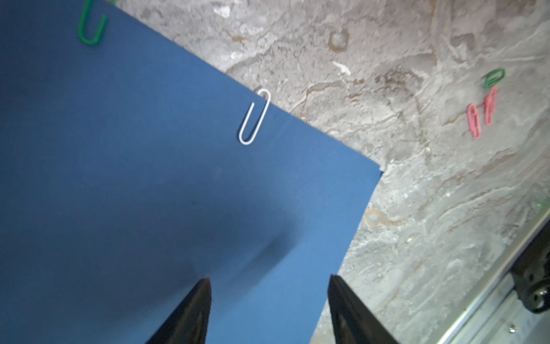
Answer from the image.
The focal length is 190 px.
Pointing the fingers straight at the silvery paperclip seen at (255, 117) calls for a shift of 0.8 cm left and 6.8 cm up.
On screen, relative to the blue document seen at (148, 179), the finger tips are lower.
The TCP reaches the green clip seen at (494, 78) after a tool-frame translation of 17.3 cm right, 8.4 cm up and 10.2 cm forward.
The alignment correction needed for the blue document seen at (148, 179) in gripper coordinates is 5.5 cm left and 4.7 cm up.
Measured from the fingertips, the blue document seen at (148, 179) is 7.4 cm away.
